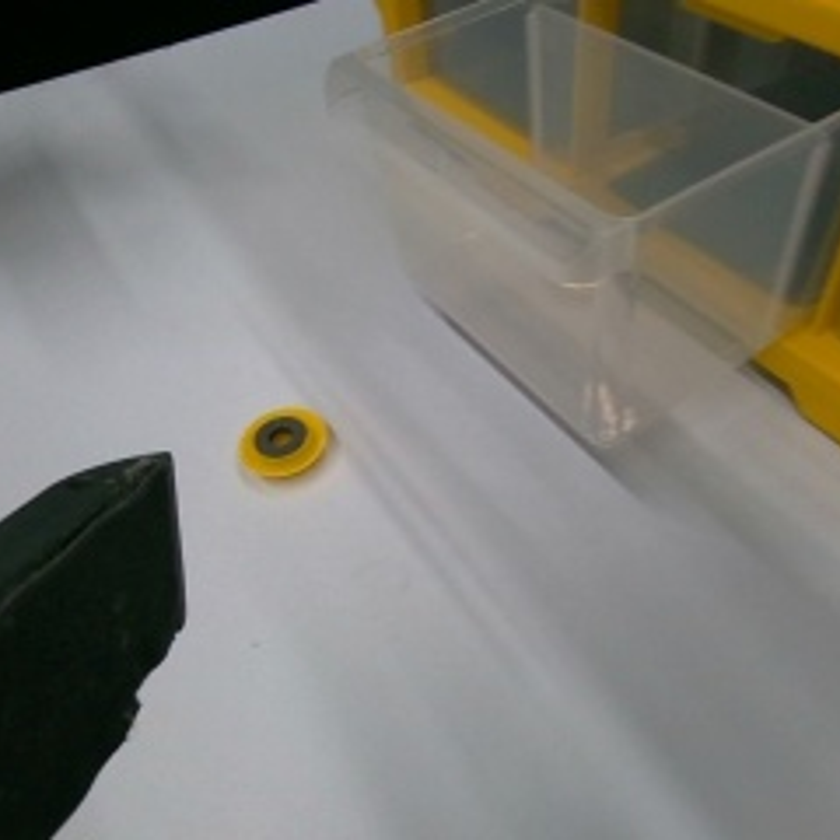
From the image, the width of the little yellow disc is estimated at 29 mm.
